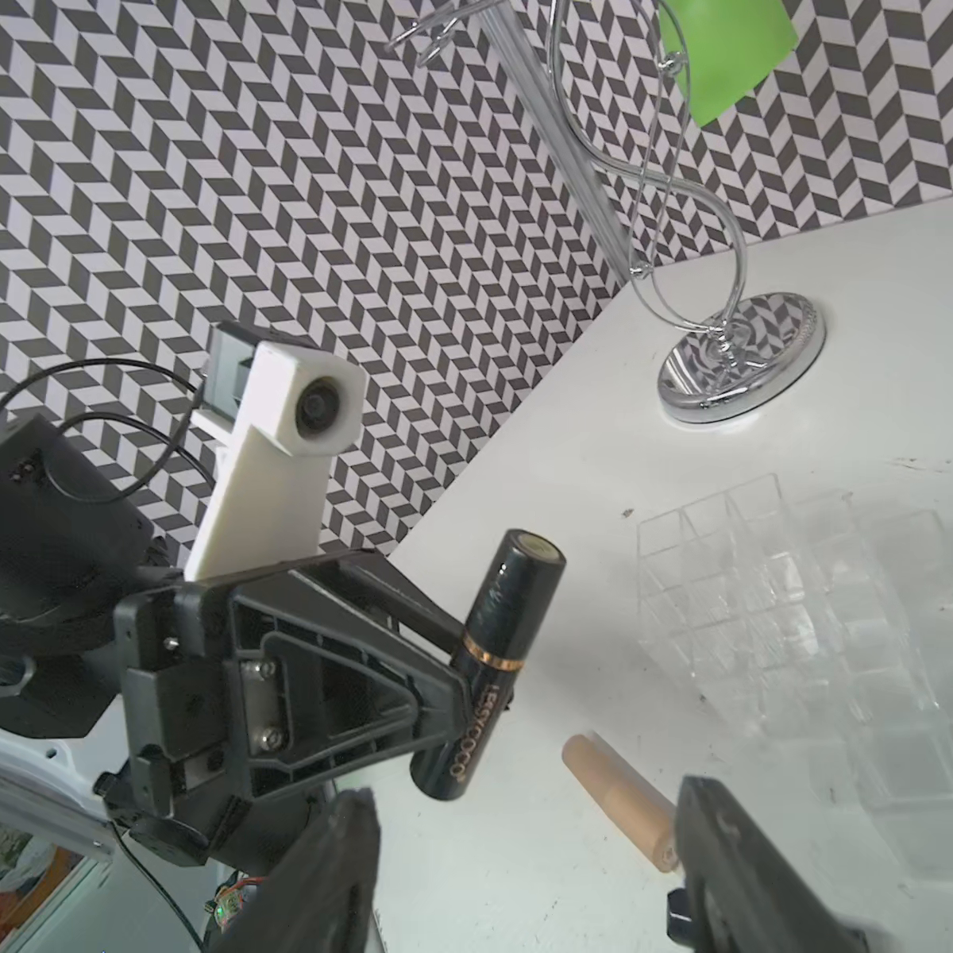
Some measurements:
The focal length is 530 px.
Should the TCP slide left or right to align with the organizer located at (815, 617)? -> right
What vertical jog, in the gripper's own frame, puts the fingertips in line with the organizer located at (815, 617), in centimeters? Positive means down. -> 9.4
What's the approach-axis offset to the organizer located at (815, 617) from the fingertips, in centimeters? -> 17.2
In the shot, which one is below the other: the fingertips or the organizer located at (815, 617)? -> the fingertips
